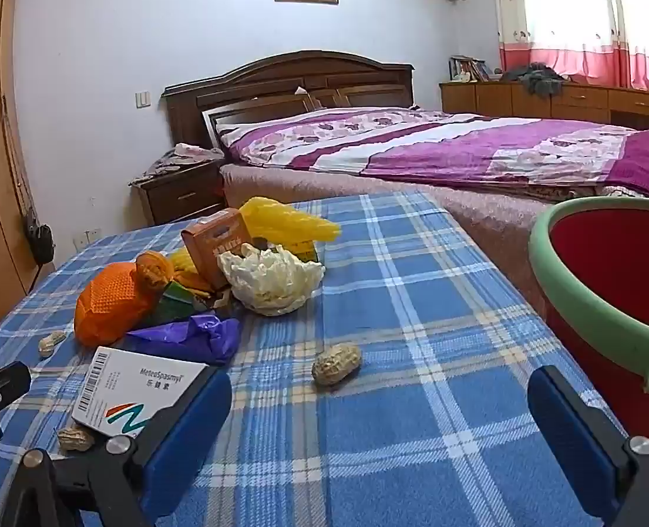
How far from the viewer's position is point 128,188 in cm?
184.0

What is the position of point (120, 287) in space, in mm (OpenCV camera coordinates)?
(-159, 18, 247)

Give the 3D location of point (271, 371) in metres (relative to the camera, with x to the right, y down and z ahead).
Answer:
(-0.032, 0.062, 0.199)

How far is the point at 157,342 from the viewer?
20.9 centimetres

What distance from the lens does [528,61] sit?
102.60 inches

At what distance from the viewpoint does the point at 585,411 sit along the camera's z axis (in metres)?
0.07

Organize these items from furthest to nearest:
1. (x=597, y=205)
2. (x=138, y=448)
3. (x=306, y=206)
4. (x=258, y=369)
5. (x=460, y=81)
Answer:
(x=460, y=81)
(x=306, y=206)
(x=597, y=205)
(x=258, y=369)
(x=138, y=448)

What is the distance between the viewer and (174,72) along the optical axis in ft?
5.94

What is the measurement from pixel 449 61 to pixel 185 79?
2726 mm

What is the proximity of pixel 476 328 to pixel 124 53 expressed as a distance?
2271 millimetres

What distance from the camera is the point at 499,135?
4.258 feet

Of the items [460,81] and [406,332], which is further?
[460,81]

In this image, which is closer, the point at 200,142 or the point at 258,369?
the point at 258,369

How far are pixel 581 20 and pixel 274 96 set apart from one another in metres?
2.74

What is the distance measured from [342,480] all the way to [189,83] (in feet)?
7.34

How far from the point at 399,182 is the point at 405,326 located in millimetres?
814

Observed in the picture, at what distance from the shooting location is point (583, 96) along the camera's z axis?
211.5cm

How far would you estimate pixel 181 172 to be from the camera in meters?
1.69

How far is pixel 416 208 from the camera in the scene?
42.8cm

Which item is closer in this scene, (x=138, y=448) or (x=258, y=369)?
(x=138, y=448)

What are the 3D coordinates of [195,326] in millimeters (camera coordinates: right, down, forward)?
(-77, 37, 202)

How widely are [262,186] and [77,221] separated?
117.6 centimetres

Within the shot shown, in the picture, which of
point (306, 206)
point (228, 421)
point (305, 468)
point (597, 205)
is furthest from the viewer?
point (306, 206)
